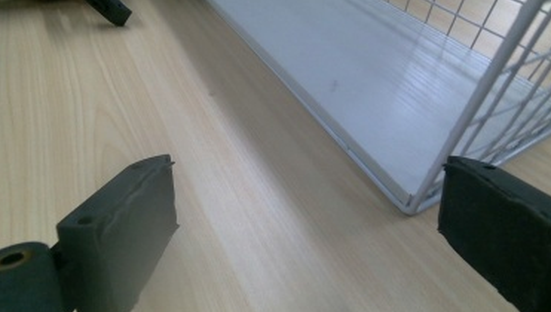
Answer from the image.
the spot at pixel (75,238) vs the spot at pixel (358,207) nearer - the spot at pixel (75,238)
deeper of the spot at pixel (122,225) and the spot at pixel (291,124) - the spot at pixel (291,124)
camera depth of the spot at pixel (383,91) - 23.8 centimeters
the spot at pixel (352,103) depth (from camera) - 23.0 centimeters
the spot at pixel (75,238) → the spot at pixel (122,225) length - 1.0 centimeters
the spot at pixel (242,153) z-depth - 21.4 centimeters
